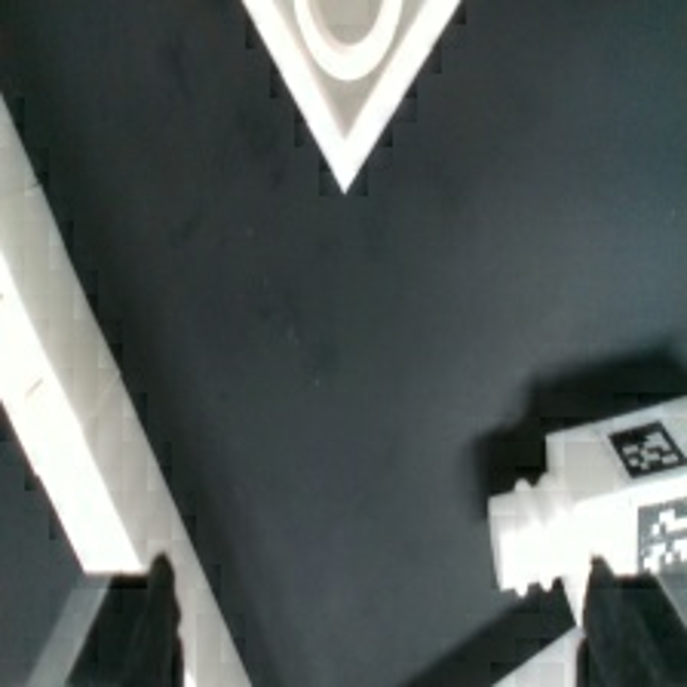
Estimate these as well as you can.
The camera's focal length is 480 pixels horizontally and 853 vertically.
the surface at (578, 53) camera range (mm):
170
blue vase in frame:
no
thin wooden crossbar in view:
no
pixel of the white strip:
(62, 354)
